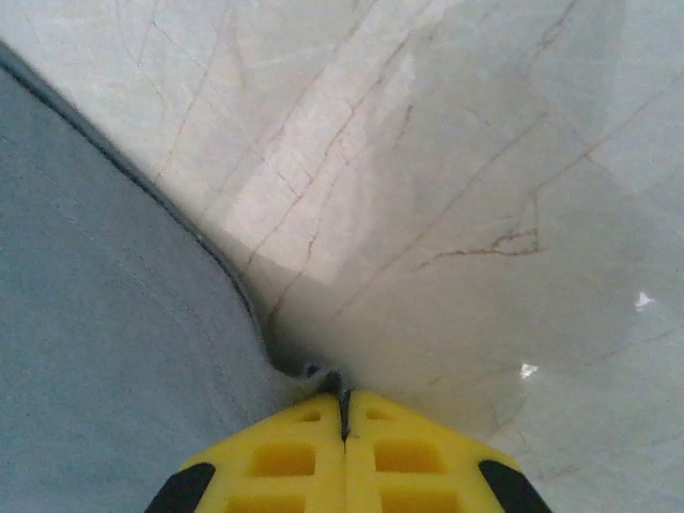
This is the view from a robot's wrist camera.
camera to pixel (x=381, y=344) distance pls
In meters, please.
0.087
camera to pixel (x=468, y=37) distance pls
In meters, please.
0.062
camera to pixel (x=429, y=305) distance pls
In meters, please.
0.080
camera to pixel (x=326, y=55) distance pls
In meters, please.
0.069
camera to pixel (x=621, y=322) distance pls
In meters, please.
0.070
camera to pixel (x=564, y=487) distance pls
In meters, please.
0.085
